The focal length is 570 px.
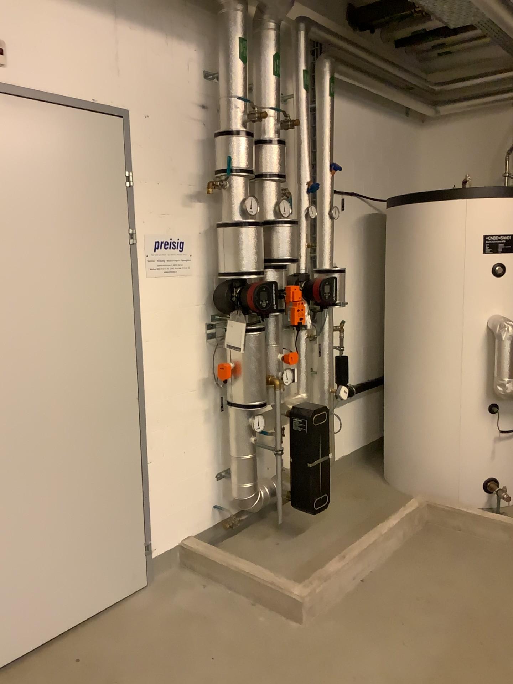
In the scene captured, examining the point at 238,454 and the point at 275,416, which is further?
the point at 238,454

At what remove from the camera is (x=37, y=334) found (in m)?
2.25

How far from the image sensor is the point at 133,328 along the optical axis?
262 centimetres

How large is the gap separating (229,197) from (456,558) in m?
2.19

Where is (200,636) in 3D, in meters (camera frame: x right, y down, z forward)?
(-0.23, 1.27, 2.40)

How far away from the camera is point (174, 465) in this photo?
9.59 ft

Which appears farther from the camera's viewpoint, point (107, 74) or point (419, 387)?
point (419, 387)

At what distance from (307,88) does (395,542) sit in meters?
2.56

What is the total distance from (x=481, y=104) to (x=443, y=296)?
2.02 m

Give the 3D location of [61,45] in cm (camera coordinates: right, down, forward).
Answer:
(-77, -115, 228)

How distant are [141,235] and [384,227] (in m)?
1.90

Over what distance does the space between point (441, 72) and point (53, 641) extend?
437cm

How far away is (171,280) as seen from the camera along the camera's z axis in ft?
9.27

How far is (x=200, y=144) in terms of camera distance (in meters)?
2.89

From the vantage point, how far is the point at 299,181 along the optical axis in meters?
3.24

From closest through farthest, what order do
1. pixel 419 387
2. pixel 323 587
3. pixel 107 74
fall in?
1. pixel 107 74
2. pixel 323 587
3. pixel 419 387

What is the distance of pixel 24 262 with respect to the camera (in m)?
2.19

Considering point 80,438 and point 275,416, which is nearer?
point 80,438

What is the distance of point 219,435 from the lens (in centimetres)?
318

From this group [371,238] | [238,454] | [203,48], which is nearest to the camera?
[203,48]

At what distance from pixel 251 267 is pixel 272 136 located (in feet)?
2.29

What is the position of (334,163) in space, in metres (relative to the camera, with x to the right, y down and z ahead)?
(0.53, -1.15, 3.82)

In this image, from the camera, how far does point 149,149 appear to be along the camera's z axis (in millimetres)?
2637
